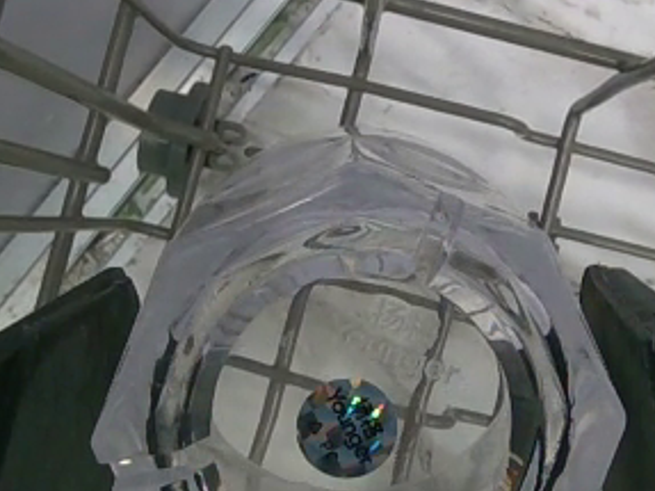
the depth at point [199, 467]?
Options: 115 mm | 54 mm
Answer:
115 mm
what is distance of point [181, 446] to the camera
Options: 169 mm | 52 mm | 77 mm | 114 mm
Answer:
114 mm
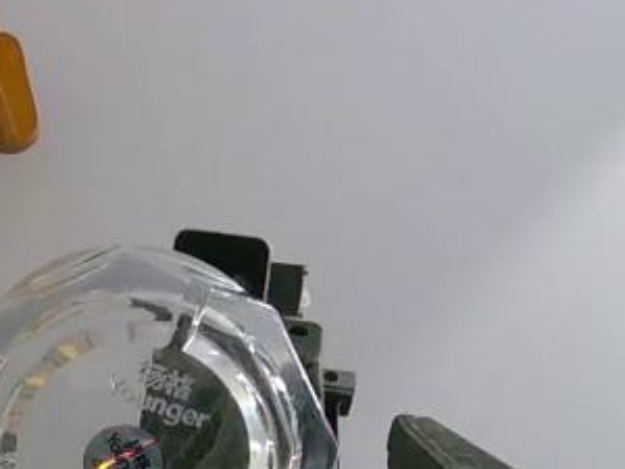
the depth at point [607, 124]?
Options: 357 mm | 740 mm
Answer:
740 mm
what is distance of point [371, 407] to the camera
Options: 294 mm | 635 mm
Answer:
635 mm
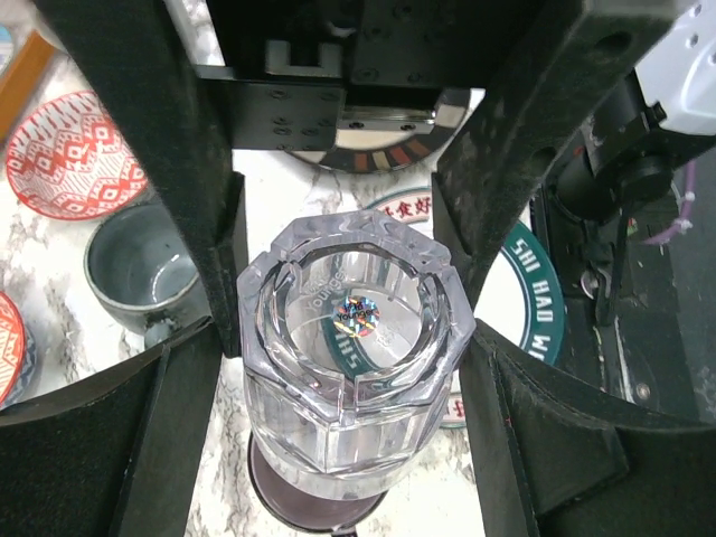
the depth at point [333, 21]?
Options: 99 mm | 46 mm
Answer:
99 mm
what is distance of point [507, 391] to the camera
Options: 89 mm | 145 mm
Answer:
89 mm
